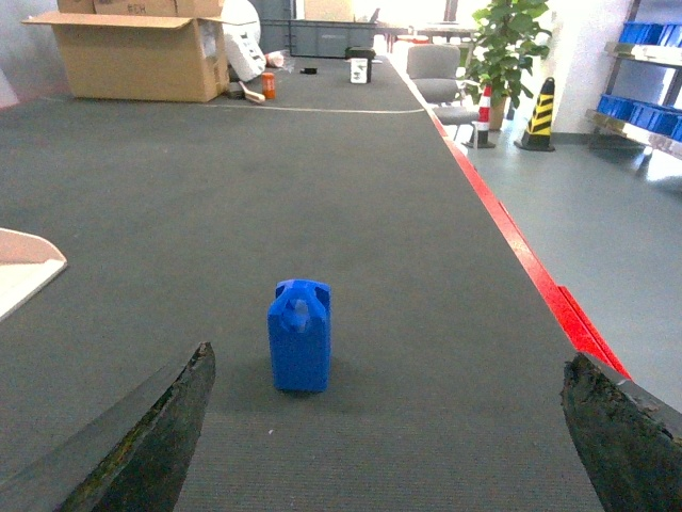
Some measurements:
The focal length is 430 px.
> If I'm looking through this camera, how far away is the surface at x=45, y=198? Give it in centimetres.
71.9 cm from the camera.
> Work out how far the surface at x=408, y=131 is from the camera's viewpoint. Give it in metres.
About 1.172 m from the camera.
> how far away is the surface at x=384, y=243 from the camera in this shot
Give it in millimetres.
It's roughly 616 mm from the lens.
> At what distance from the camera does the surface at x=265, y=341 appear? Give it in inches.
16.5 in or so.
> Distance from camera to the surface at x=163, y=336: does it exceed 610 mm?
no
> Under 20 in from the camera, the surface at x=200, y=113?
no
